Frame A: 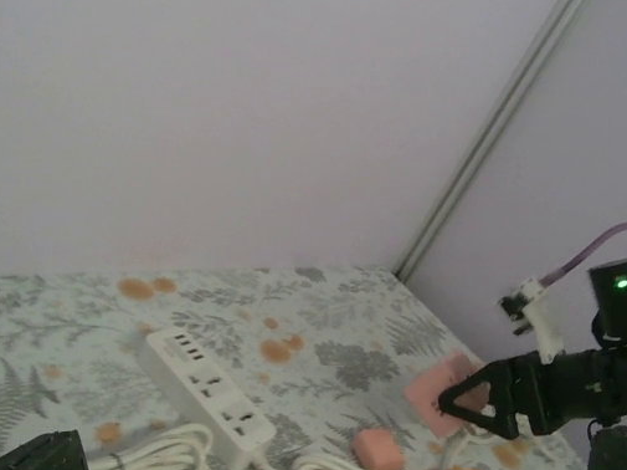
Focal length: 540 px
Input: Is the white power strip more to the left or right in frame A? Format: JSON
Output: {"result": "left"}
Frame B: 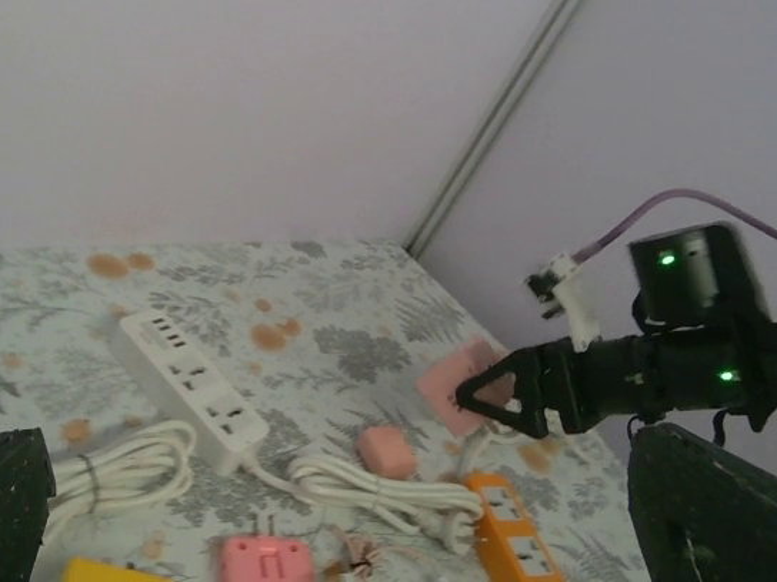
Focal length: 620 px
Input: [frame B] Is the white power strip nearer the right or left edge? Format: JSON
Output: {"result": "left"}
